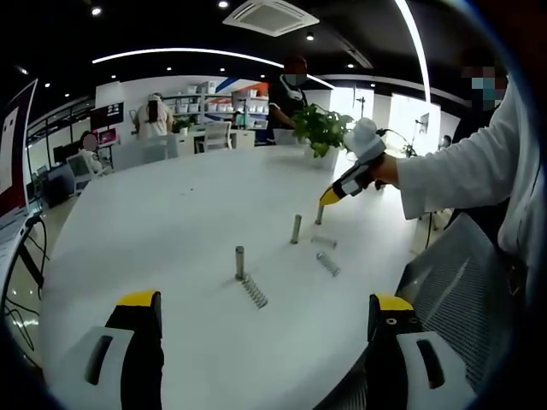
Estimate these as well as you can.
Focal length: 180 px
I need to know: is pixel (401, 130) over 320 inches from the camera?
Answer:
no
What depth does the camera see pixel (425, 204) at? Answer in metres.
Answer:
about 0.238 metres
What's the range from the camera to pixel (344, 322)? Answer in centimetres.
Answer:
about 19.5 centimetres
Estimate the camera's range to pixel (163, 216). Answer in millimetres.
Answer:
about 397 millimetres
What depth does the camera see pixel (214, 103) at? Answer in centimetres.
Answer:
about 462.4 centimetres
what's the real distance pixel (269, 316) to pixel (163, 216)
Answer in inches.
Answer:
about 13.7 inches
